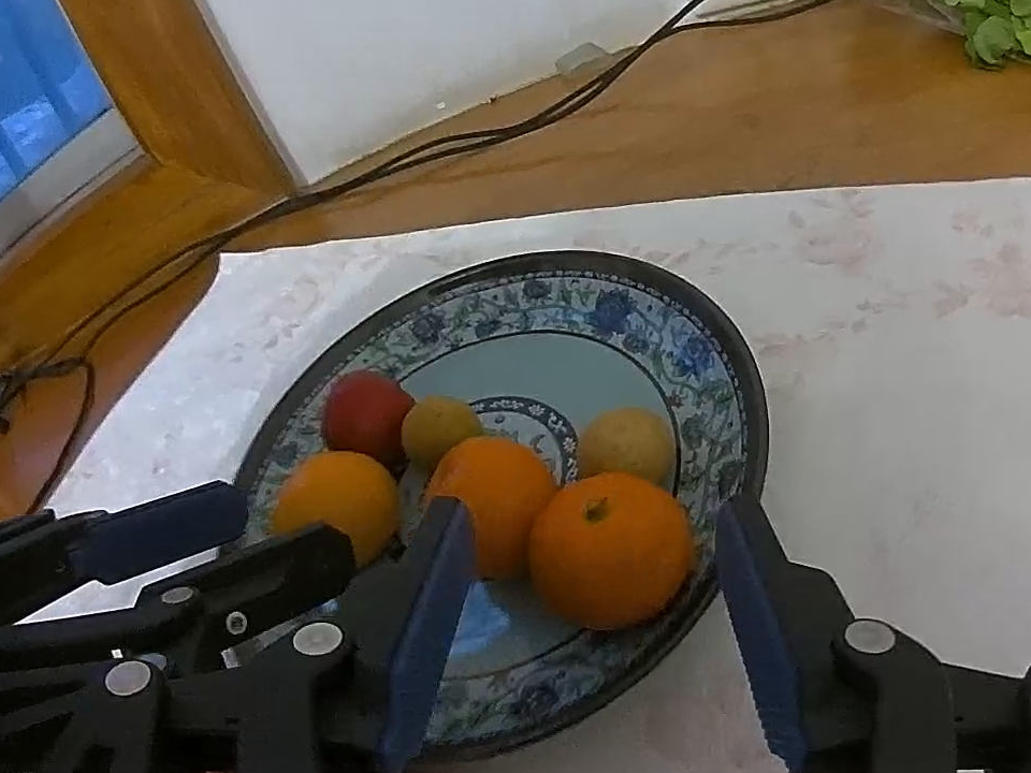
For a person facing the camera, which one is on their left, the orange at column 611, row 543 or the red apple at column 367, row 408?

the orange

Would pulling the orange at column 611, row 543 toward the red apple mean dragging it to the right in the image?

no

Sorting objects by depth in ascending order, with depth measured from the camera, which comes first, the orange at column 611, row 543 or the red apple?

the orange

